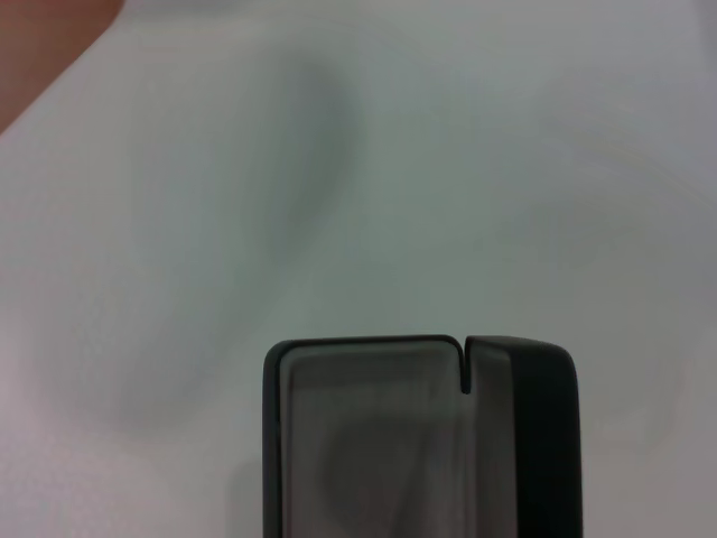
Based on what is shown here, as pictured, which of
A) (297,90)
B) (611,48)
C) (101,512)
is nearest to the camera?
(101,512)

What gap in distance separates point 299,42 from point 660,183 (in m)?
0.21

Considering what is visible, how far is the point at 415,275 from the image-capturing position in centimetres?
31.4

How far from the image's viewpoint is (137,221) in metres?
0.28

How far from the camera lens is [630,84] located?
0.39m

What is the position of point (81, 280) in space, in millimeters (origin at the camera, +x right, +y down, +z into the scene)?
(-110, 3, 265)

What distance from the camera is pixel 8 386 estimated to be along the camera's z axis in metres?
0.25

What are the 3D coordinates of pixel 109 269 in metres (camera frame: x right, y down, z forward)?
(-0.101, -0.001, 0.269)

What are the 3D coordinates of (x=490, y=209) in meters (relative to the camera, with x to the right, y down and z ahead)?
(0.061, -0.031, 0.334)

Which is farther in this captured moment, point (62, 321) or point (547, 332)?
point (547, 332)

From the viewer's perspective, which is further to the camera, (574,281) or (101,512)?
(574,281)

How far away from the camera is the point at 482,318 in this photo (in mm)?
321

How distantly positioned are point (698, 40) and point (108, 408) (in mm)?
388

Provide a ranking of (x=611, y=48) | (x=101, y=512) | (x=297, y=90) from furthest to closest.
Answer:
(x=611, y=48) → (x=297, y=90) → (x=101, y=512)

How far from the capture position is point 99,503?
0.25m

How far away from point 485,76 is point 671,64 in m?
0.13

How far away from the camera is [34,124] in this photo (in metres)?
0.27

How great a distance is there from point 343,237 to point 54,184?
0.12 meters

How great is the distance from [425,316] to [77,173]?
0.16 m

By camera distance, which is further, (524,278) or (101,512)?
(524,278)

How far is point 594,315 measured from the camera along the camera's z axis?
34.2 cm

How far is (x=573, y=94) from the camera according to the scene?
14.48 inches

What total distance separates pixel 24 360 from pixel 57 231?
0.05 m
